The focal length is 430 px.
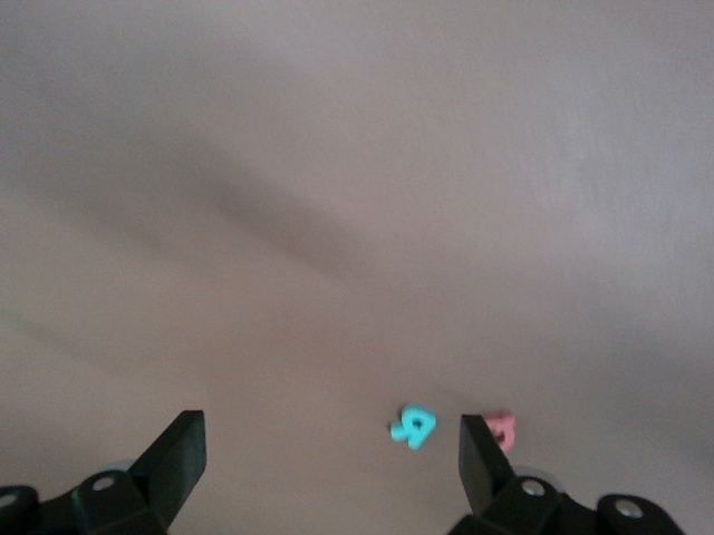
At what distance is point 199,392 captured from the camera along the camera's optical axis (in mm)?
361

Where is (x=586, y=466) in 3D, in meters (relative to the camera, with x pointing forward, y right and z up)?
(0.350, 0.184, -0.159)

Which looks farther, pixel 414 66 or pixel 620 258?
pixel 620 258

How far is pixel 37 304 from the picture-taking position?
1.137 feet

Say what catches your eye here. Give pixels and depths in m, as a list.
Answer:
- red letter (501, 427): 0.335 m
- teal letter (414, 425): 0.346 m

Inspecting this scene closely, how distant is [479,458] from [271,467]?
0.306 meters

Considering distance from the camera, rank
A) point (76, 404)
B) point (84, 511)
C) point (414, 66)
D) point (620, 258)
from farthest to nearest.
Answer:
1. point (76, 404)
2. point (620, 258)
3. point (414, 66)
4. point (84, 511)

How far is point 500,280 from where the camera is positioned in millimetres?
303

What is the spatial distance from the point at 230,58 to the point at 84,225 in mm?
166

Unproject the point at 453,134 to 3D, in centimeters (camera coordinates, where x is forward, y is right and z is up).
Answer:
(27.3, 5.9, 8.7)

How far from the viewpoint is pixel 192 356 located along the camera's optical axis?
0.349 metres

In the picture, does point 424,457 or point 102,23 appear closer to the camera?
point 102,23

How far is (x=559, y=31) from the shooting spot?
0.815 ft

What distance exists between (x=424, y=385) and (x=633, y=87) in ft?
0.796

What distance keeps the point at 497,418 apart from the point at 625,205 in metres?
0.181

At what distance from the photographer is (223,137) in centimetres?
28.7

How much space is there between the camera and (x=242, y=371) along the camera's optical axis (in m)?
0.350

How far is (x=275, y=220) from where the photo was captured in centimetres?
30.3
